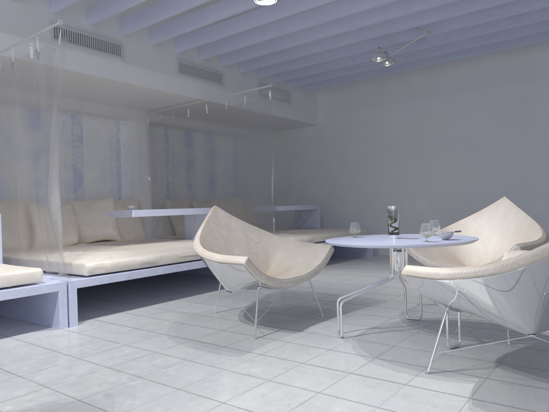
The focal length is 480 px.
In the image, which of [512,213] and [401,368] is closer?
[401,368]

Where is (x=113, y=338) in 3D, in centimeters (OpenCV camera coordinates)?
(-94, 77, 277)

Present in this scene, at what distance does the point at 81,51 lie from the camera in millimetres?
4293

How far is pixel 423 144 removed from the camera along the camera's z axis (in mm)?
6486

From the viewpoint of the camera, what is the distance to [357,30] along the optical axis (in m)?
5.01

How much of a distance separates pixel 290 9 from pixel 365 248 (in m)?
3.48

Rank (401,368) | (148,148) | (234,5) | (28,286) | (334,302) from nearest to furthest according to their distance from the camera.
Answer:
1. (401,368)
2. (28,286)
3. (334,302)
4. (234,5)
5. (148,148)

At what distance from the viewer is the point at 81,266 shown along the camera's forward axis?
3205 mm

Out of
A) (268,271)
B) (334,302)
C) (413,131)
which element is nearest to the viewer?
(268,271)

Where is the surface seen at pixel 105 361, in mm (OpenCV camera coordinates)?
(-835, 766, 2346)

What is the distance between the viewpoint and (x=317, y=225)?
22.9 feet

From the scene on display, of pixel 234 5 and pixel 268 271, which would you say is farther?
pixel 234 5

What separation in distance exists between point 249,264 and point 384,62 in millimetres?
3479

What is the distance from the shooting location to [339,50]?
18.2 feet

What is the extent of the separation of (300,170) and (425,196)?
82.9 inches

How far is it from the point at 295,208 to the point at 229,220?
3.22m

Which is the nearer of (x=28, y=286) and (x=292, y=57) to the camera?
(x=28, y=286)

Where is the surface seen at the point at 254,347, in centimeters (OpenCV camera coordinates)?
(-10, 74, 249)

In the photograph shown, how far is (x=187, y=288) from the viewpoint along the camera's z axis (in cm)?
443

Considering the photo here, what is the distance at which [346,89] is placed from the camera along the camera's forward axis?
23.6ft

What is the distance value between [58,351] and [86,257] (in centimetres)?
112

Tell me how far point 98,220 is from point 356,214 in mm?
3663

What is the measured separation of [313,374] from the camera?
2066mm
